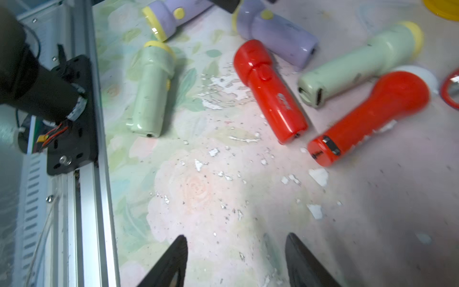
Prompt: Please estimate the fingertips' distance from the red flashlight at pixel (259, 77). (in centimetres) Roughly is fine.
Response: About 16 cm

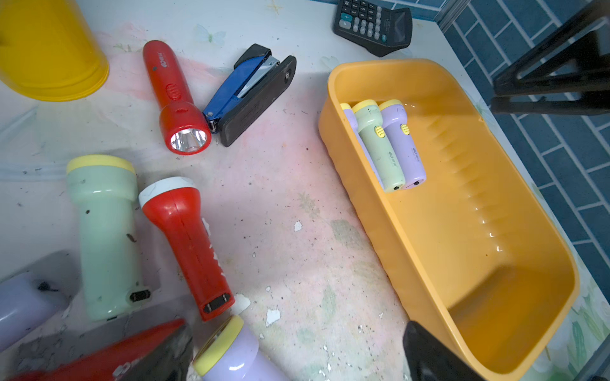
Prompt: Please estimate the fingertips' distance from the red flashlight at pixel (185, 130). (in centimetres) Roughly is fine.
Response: About 20 cm

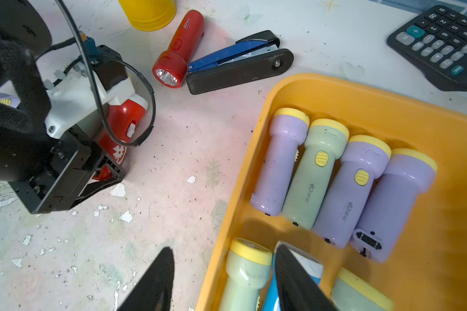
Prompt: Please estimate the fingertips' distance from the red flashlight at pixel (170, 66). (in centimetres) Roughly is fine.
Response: About 25 cm

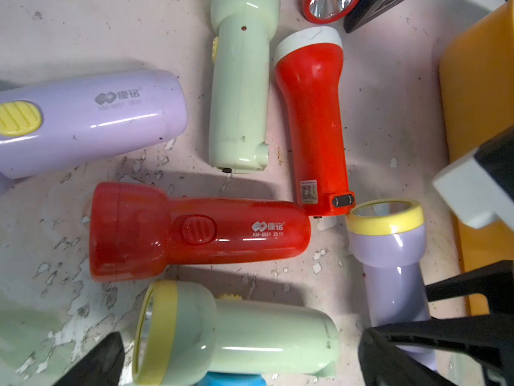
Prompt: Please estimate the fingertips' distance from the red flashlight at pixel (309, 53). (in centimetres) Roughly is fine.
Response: About 16 cm

